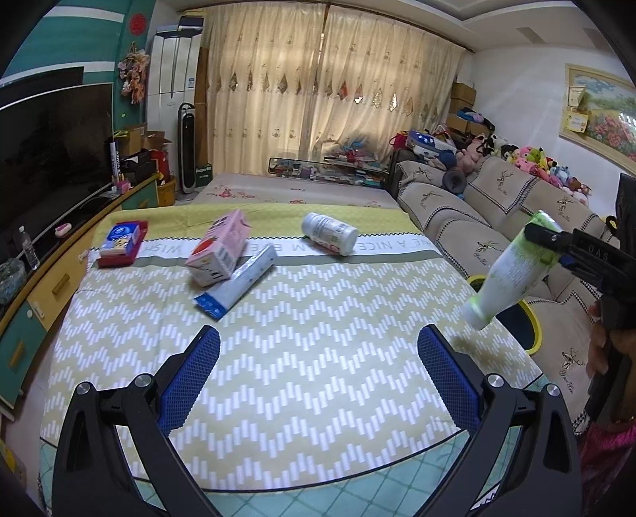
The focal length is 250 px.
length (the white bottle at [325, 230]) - 8.9cm.
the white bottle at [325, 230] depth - 37.0cm.
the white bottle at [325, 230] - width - 4.4cm.
